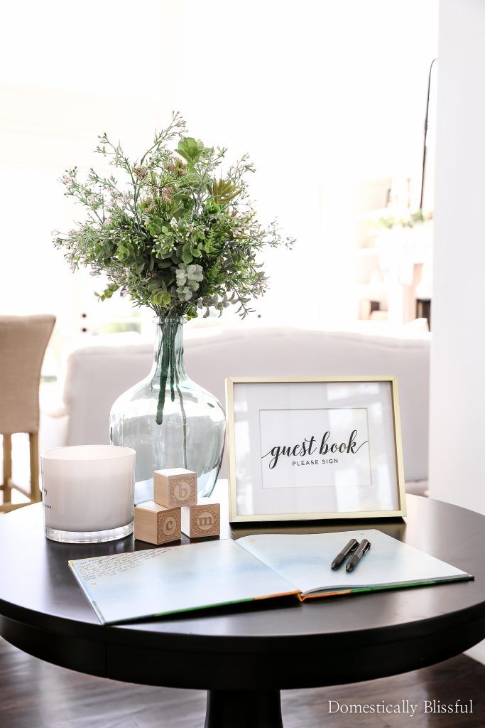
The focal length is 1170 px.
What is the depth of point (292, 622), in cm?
135.8
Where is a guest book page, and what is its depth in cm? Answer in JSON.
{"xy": [176, 581], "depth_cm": 145.4}
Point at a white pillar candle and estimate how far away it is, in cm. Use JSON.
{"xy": [88, 492], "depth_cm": 160.5}
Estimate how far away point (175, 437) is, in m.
1.814
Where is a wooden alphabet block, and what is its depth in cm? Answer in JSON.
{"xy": [156, 523], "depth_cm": 162.9}
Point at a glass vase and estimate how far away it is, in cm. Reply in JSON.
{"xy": [170, 418], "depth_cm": 181.2}
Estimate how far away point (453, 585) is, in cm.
148.0
